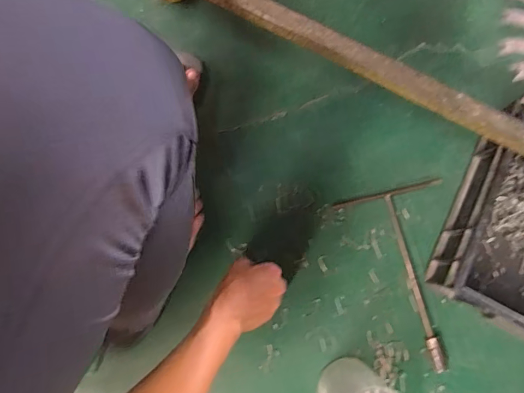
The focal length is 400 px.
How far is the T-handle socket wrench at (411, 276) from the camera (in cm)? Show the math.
Edge pixels: (430, 179), (437, 372)
True span parallel to the image plane ≈ 31.6 cm
Span in pixels = √((437 - 430)² + (372 - 179)²) = 193 px
Distance from the camera = focal length · true span / span in pixels = 400 · 31.6 / 193 = 65.5 cm
